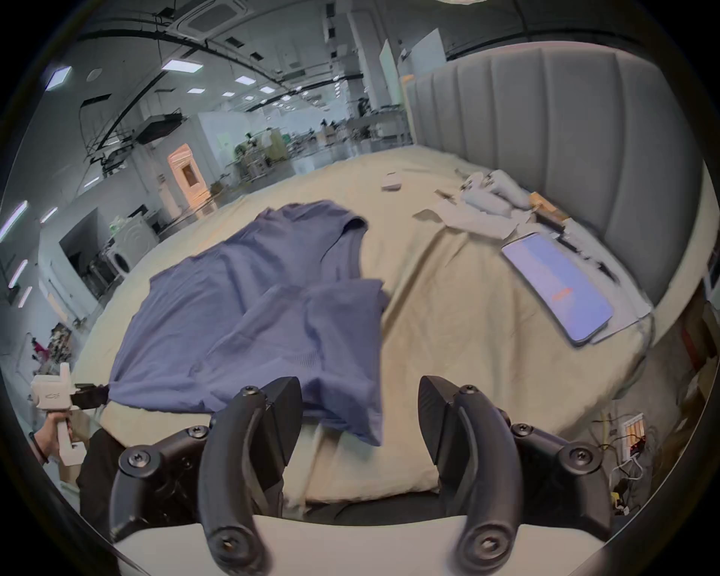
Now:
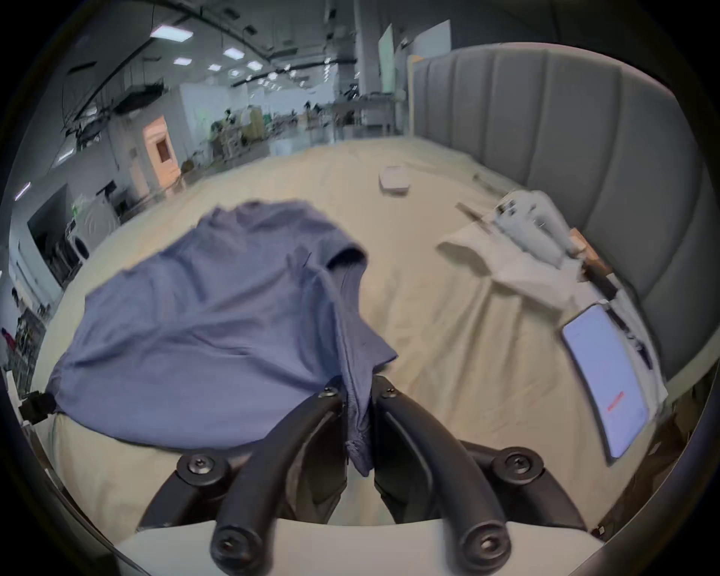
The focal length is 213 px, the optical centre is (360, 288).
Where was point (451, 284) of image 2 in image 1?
[417, 231]
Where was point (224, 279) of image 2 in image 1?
[280, 246]
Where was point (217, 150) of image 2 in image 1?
[243, 172]
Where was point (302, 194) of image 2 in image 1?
[327, 196]
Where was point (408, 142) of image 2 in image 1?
[409, 151]
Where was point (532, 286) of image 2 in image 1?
[476, 225]
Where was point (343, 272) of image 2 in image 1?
[352, 234]
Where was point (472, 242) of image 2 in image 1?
[433, 207]
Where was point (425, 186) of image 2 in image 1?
[413, 182]
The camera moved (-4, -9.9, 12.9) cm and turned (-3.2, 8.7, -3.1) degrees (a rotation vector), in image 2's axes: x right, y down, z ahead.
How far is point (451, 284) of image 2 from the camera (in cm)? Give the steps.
Match in image 1: (417, 231)
Lens distortion: small
With the camera's turn undone = (417, 231) rotated by (3.2, -8.7, 3.1) degrees = (387, 222)
Disparity in x = 387 - 451 = -64 px
Pixels from centre = 387 - 360 = 27 px
Depth = (focal length × move right - pixels from centre × move ahead) / disparity = (213 × (-4) - 27 × 12.9) / (-64) = (-852 - 348.3) / (-64) = -1200.3 / (-64) = 18.8 cm
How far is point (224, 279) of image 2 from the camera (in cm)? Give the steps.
Match in image 1: (280, 246)
Lens distortion: too large to triangulate
Depth by eye ≈ 21.4 cm
